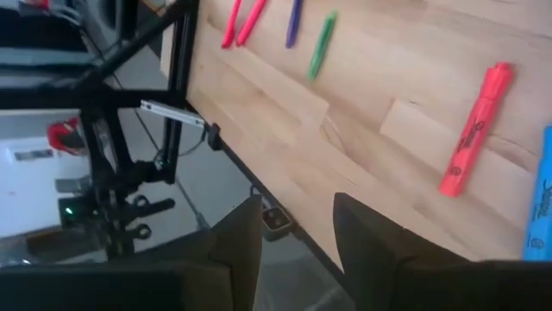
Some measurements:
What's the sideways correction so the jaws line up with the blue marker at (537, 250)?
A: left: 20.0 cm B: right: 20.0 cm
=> B
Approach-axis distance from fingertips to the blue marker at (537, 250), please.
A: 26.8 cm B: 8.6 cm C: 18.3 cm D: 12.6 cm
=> B
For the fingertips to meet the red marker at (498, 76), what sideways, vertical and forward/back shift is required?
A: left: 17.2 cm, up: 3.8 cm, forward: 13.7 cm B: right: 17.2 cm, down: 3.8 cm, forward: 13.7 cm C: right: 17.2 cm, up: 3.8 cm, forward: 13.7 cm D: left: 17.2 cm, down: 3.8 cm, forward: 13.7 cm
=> C
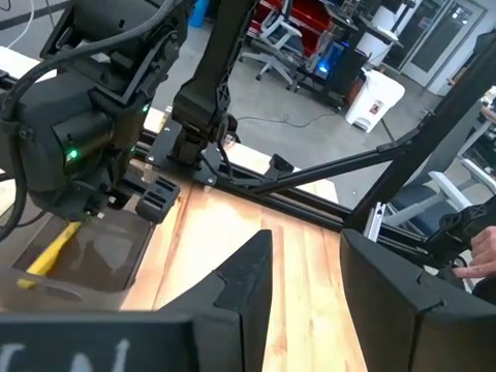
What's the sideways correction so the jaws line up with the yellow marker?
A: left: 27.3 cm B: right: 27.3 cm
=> A
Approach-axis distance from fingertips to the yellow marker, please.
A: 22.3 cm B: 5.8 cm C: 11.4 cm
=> A
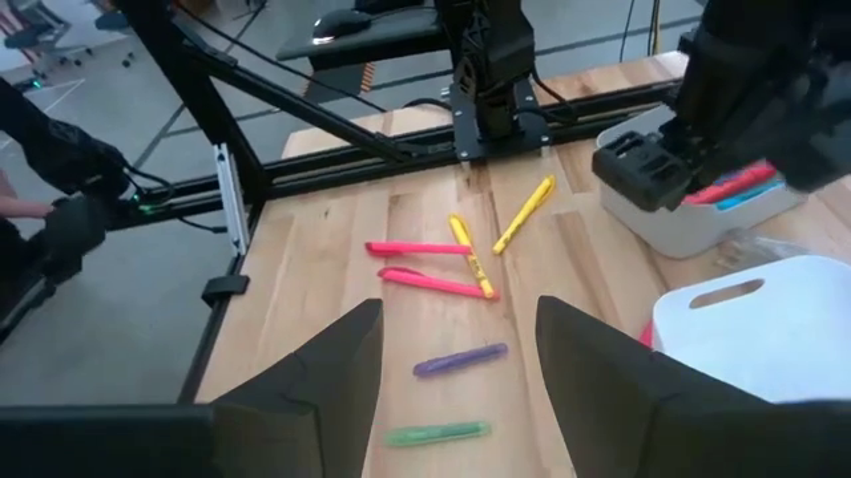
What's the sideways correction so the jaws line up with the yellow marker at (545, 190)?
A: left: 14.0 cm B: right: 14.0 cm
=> B
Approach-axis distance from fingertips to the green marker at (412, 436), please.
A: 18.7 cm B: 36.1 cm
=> A
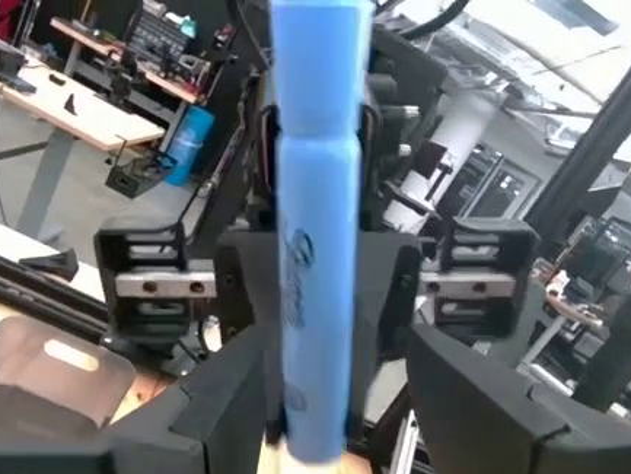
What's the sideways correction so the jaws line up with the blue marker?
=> Left: 0.6 cm
